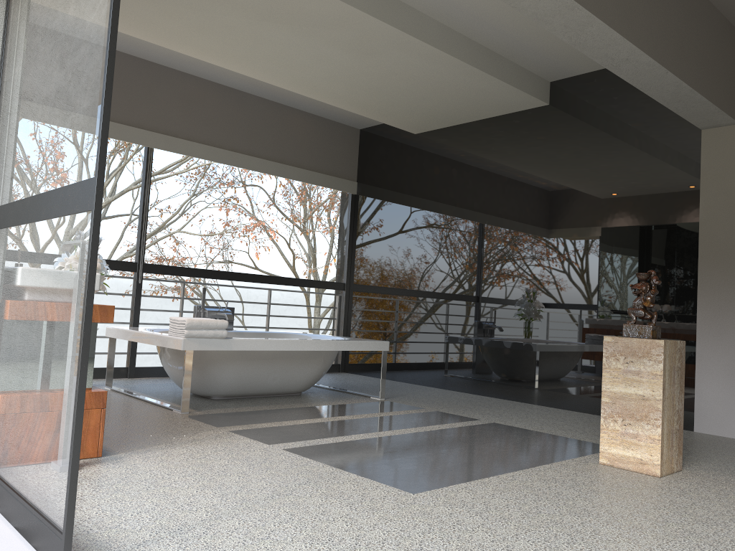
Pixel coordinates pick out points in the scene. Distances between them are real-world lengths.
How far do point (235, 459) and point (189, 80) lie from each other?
14.5 ft

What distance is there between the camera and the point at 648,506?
2.69 m

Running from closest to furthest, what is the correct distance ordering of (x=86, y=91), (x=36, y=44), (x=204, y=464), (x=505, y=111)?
1. (x=204, y=464)
2. (x=86, y=91)
3. (x=36, y=44)
4. (x=505, y=111)

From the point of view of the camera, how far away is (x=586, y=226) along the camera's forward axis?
5.57 m

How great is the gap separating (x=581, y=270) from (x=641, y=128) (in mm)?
1281

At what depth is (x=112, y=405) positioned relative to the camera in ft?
14.4

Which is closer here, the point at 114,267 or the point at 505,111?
the point at 114,267

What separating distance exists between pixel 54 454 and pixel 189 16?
3323mm

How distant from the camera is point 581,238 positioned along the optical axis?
5597 mm

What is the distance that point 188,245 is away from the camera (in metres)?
7.76

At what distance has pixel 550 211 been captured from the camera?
5.84 metres

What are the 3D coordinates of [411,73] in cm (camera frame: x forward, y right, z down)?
(539, 37, -166)

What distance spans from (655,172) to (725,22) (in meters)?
1.18

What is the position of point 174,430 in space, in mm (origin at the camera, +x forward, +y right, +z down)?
(3689, -1121, 933)

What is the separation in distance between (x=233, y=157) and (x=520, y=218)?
3.00 m

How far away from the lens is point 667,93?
4222 millimetres

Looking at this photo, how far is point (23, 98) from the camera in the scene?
3.89m

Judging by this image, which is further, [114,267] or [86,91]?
[114,267]

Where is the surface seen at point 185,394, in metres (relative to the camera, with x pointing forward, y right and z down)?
(4.24, -1.21, 0.83)

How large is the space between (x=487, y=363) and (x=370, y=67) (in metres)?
2.98

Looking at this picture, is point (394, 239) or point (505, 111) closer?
point (505, 111)

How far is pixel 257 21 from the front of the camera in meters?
4.59

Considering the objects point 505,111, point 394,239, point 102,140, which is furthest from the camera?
point 394,239
